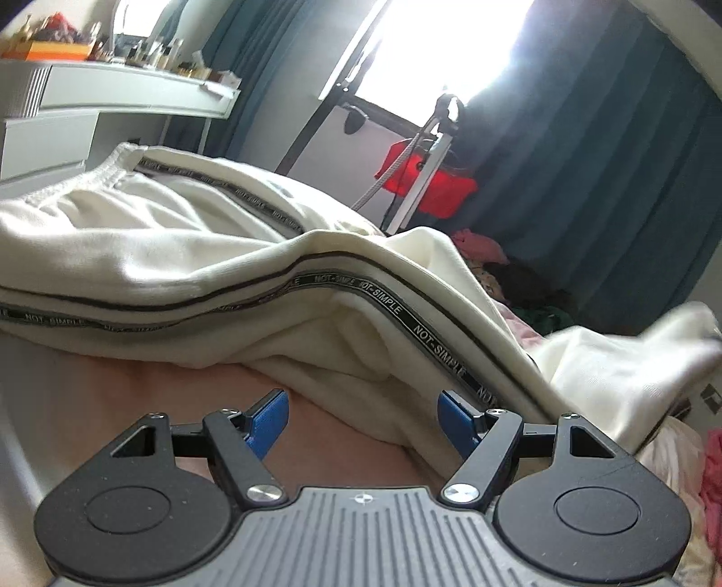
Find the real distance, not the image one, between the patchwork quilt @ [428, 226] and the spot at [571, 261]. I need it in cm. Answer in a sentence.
I'd need a view that shows the patchwork quilt, and this one doesn't.
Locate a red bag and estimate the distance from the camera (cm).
[450, 196], 126 cm
